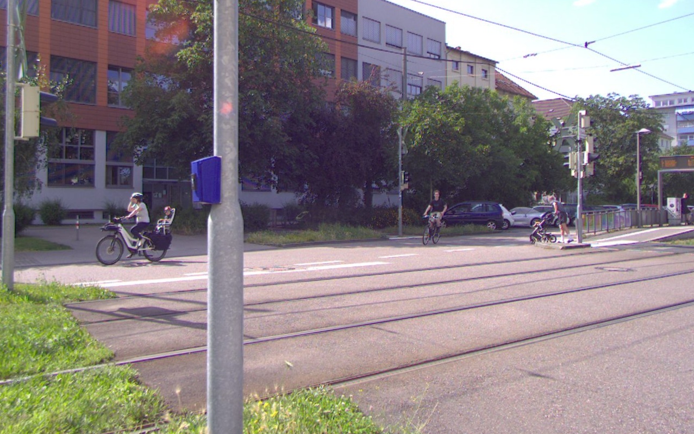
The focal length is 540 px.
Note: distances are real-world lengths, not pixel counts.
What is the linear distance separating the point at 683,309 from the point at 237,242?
13.5 m

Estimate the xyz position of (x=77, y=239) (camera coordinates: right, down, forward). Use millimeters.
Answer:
(-9613, 790, 18251)

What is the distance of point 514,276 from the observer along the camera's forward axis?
398 inches

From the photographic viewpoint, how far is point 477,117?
43241 millimetres

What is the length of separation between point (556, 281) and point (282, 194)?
35.9 meters

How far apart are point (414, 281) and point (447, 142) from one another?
19.8m

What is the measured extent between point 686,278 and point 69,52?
109ft

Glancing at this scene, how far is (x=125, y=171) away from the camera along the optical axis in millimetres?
34920

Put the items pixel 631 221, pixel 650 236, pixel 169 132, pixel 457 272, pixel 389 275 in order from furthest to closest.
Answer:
1. pixel 631 221
2. pixel 169 132
3. pixel 650 236
4. pixel 457 272
5. pixel 389 275

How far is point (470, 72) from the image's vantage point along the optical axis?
64.7 m

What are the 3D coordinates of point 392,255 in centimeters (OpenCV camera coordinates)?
(111, 91, 1385)

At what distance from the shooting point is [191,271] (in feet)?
34.1

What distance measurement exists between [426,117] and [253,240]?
12.1 metres

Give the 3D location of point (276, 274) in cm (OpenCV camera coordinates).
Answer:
(-129, 100, 971)

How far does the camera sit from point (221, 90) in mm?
2253

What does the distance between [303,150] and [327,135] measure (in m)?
3.48

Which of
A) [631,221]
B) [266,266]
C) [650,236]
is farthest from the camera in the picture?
[631,221]

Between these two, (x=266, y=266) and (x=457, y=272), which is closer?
(x=457, y=272)

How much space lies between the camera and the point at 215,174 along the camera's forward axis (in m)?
2.26

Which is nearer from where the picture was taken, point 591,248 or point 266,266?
point 266,266

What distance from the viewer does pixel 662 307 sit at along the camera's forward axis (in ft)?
24.7

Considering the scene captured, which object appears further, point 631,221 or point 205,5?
point 631,221

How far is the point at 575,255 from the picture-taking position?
14.2 meters
